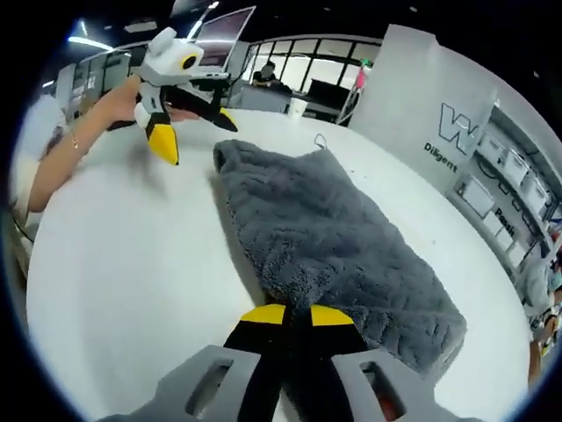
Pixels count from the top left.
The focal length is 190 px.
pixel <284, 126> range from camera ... 0.530 meters.
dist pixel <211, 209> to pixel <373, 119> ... 2.710 meters.
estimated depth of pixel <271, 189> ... 0.173 meters.
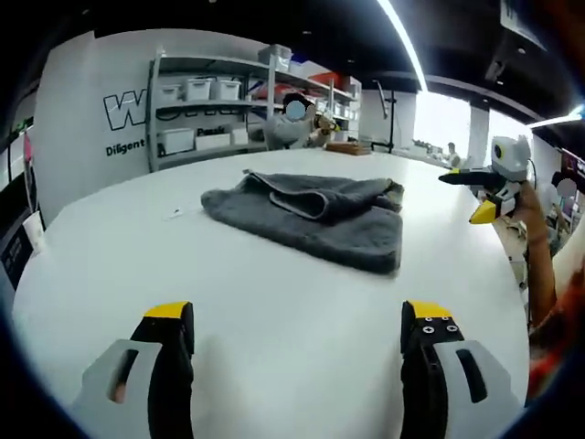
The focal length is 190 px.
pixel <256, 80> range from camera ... 2.509 meters.
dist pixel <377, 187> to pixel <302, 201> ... 0.171 meters.
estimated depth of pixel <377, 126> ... 4.997 meters.
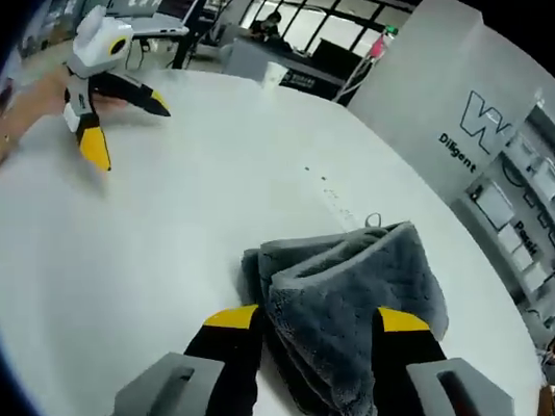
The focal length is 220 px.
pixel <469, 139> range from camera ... 1.553 meters.
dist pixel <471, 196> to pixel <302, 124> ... 1.917 meters.
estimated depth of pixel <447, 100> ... 1.615 meters.
